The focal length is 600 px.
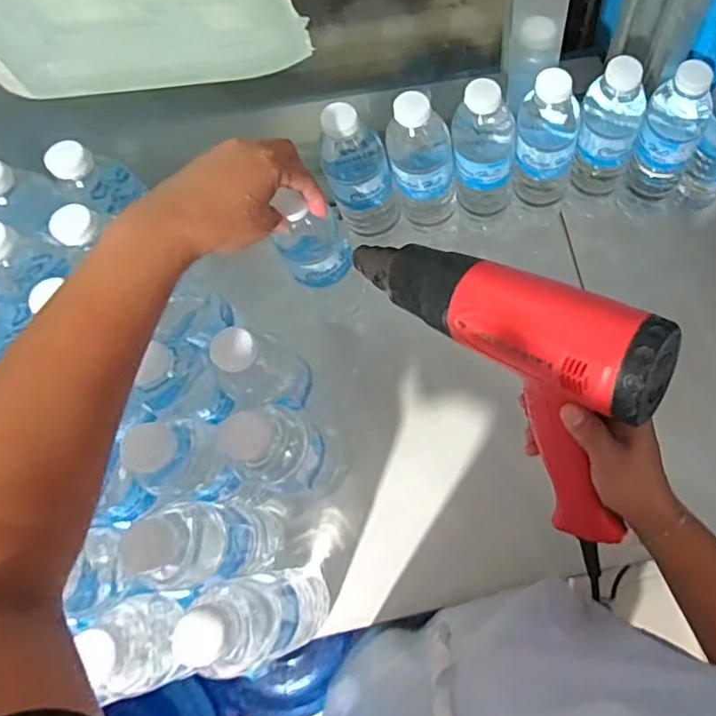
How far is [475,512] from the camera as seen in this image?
585 millimetres

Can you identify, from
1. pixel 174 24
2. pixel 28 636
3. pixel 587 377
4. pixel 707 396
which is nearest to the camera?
pixel 28 636

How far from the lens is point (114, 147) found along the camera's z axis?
1.991 ft

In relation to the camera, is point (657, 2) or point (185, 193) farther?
point (657, 2)

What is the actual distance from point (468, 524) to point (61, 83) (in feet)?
1.683

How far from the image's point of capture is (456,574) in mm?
573

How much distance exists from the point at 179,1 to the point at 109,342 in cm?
26.3

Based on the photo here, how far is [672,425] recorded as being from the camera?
0.566 meters

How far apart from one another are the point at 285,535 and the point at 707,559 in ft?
1.235

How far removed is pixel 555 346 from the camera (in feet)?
1.207

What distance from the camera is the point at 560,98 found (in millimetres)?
472

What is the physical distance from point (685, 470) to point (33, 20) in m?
0.661

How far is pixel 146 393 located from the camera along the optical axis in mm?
511

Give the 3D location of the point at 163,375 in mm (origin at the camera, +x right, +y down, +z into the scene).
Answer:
(-142, 8, 517)

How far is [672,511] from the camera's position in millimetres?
408

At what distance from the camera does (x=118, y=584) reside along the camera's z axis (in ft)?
1.503

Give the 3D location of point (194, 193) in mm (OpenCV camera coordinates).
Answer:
(-92, -102, 381)

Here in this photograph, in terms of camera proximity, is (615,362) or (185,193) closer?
(615,362)

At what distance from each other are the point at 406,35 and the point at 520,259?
27.9cm

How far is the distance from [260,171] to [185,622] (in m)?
0.281

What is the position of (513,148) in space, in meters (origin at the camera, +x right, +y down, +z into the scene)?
(0.153, -0.205, 0.542)

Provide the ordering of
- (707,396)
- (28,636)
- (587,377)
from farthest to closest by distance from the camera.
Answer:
1. (707,396)
2. (587,377)
3. (28,636)

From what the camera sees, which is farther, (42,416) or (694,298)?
(694,298)
